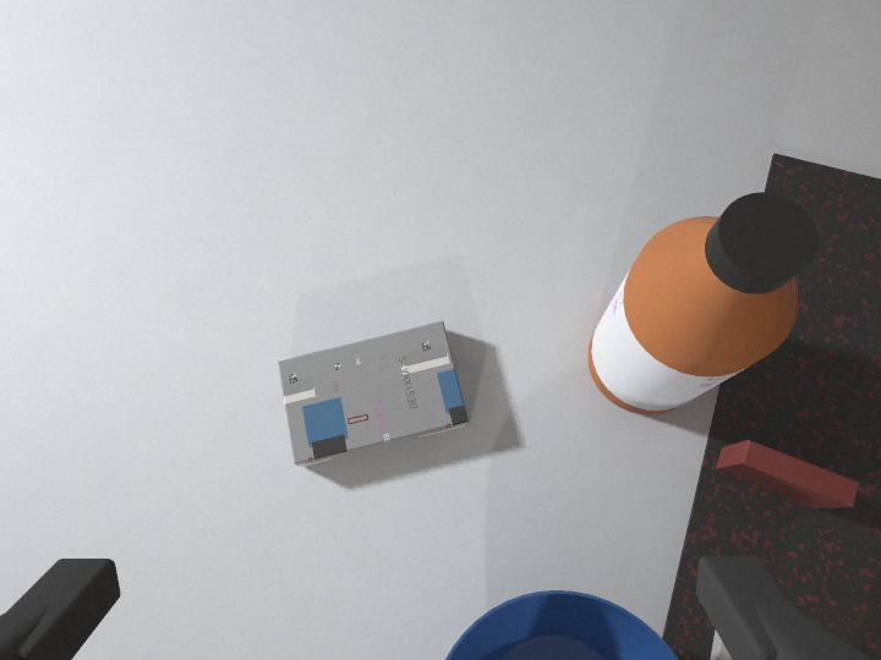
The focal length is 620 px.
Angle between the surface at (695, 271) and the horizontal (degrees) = 60
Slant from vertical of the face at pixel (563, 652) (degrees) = 90
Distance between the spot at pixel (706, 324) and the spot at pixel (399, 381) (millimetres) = 165
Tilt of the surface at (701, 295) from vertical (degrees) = 30
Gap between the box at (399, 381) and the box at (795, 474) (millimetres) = 130
